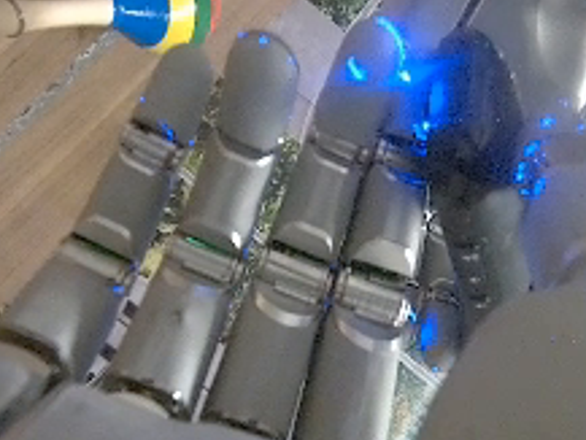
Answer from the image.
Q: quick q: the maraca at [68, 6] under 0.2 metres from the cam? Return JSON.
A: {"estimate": false}
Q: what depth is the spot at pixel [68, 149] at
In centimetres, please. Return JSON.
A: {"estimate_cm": 49.6}
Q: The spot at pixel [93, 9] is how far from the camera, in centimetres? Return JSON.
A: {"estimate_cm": 33.8}
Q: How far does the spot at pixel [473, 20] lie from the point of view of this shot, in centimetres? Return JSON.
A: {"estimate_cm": 21.9}
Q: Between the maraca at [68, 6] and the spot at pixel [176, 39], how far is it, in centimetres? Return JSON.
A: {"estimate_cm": 6.9}
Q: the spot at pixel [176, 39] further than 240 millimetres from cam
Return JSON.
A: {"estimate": true}
